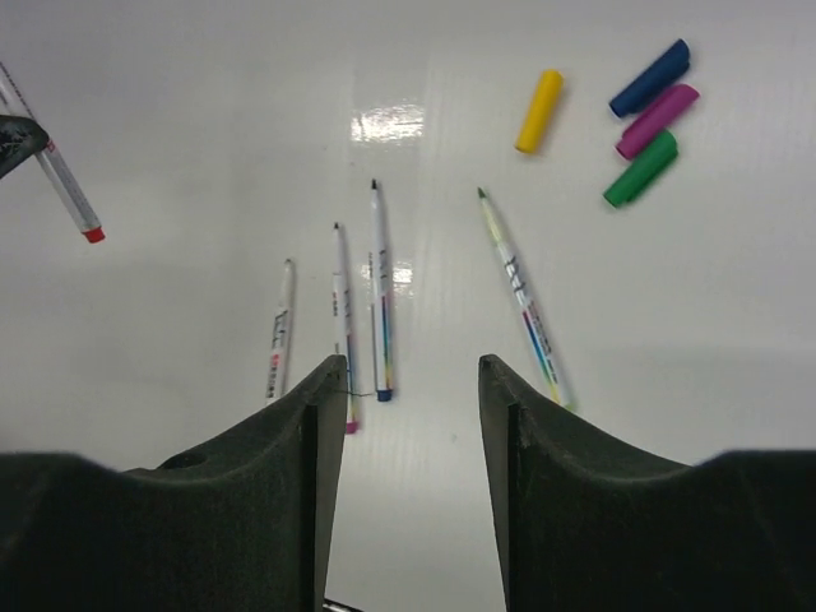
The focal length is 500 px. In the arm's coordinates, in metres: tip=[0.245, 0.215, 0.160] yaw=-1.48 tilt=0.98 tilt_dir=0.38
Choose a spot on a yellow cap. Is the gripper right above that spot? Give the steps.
Yellow cap: pixel (548, 89)
Going straight down, the gripper lands at: (514, 346)
Gap right in the image ≈ 0.023 m
Gap up in the image ≈ 0.135 m
Image right, in the arm's axes = (cos(yaw), sin(yaw)) = (cos(-1.48), sin(-1.48)) = (0.091, -0.996)
Image up, in the arm's axes = (-sin(yaw), cos(yaw)) = (0.996, 0.091)
Move = gap right * image right + gap up * image up = 0.023 * (0.091, -0.996) + 0.135 * (0.996, 0.091) = (0.137, -0.011) m
Target = tip + move = (0.245, 0.215) + (0.137, -0.011) = (0.382, 0.204) m
Length of the move = sqrt(0.137^2 + (-0.011)^2) = 0.137 m
Lined up (within 0.02 m)? 0.137 >= 0.02, so no
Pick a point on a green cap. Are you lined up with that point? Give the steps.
Green cap: pixel (658, 156)
Going straight down, the gripper lands at: (514, 346)
Gap right in the image ≈ 0.075 m
Gap up in the image ≈ 0.096 m
Image right, in the arm's axes = (cos(yaw), sin(yaw)) = (cos(-1.48), sin(-1.48)) = (0.091, -0.996)
Image up, in the arm's axes = (-sin(yaw), cos(yaw)) = (0.996, 0.091)
Move = gap right * image right + gap up * image up = 0.075 * (0.091, -0.996) + 0.096 * (0.996, 0.091) = (0.102, -0.066) m
Target = tip + move = (0.245, 0.215) + (0.102, -0.066) = (0.347, 0.149) m
Length of the move = sqrt(0.102^2 + (-0.066)^2) = 0.121 m
Lined up (within 0.02 m)? 0.121 >= 0.02, so no
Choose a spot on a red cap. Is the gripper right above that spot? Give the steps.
Red cap: pixel (94, 235)
Going straight down, the gripper lands at: (514, 346)
Gap right in the image ≈ -0.210 m
Gap up in the image ≈ 0.062 m
Image right, in the arm's axes = (cos(yaw), sin(yaw)) = (cos(-1.48), sin(-1.48)) = (0.091, -0.996)
Image up, in the arm's axes = (-sin(yaw), cos(yaw)) = (0.996, 0.091)
Move = gap right * image right + gap up * image up = -0.210 * (0.091, -0.996) + 0.062 * (0.996, 0.091) = (0.043, 0.215) m
Target = tip + move = (0.245, 0.215) + (0.043, 0.215) = (0.288, 0.430) m
Length of the move = sqrt(0.043^2 + 0.215^2) = 0.219 m
Lined up (within 0.02 m)? 0.219 >= 0.02, so no
